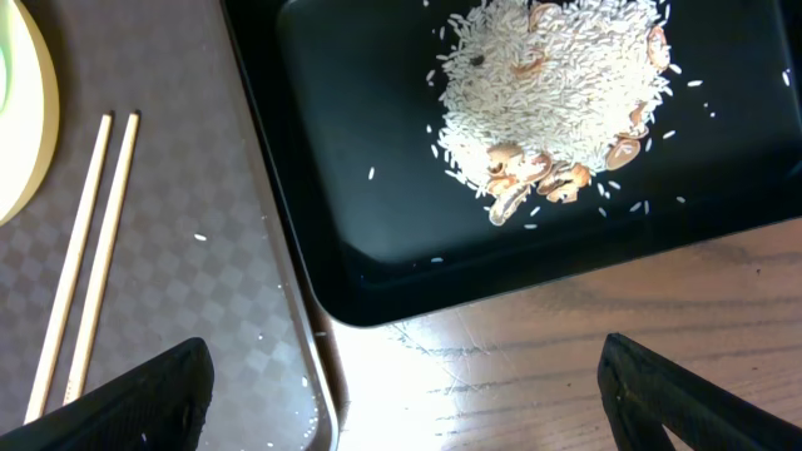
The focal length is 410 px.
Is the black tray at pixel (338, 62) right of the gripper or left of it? left
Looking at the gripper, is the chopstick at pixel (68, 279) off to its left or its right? left
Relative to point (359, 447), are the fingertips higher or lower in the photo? higher
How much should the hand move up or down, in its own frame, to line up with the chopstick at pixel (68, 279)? 0.063 m down
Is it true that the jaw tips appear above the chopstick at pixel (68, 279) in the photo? no
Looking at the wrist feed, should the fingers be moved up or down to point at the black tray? up
